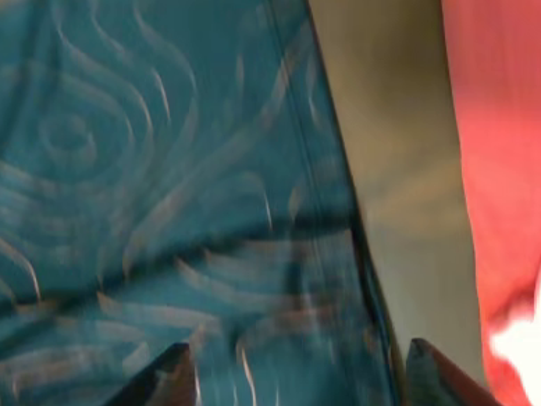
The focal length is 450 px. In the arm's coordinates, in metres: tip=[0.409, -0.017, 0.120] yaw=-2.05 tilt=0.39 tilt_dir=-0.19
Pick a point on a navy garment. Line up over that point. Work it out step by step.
Navy garment: at (110, 216)
Spot straight below the gripper: (328, 269)
Offset right in the picture ≈ -0.113 m
Offset up in the picture ≈ 0.025 m
Picture right, in the arm's axes = (cos(yaw), sin(yaw)) = (cos(-2.05), sin(-2.05)) = (-0.461, -0.887)
Picture up, in the arm's axes = (-sin(yaw), cos(yaw)) = (0.887, -0.461)
Move = offset right · picture right + offset up · picture up = -0.113 · (-0.461, -0.887) + 0.025 · (0.887, -0.461) = (0.074, 0.089) m
Target = tip + move = (0.409, -0.017) + (0.074, 0.089) = (0.483, 0.072) m
Length of the move = √(0.074² + 0.089²) = 0.116 m
Lined up before moving (within 0.02 m)? 0.116 ≥ 0.02, so no
